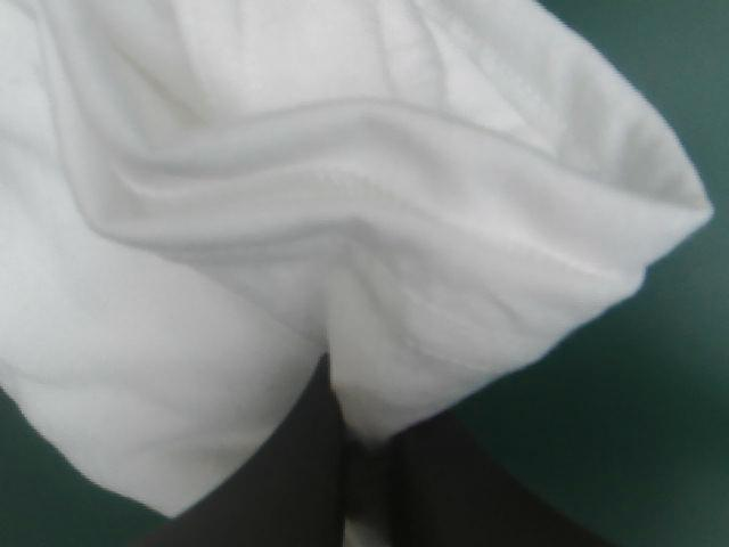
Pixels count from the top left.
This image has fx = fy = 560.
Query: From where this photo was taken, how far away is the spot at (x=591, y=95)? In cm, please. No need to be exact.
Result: 10
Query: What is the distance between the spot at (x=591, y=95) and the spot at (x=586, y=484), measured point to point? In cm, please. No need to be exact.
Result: 8
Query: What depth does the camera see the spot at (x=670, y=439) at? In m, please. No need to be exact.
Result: 0.11
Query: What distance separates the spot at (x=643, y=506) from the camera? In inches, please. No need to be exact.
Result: 4
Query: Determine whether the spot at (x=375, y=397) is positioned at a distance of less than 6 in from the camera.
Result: yes
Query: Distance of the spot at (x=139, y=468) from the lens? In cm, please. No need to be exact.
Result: 14
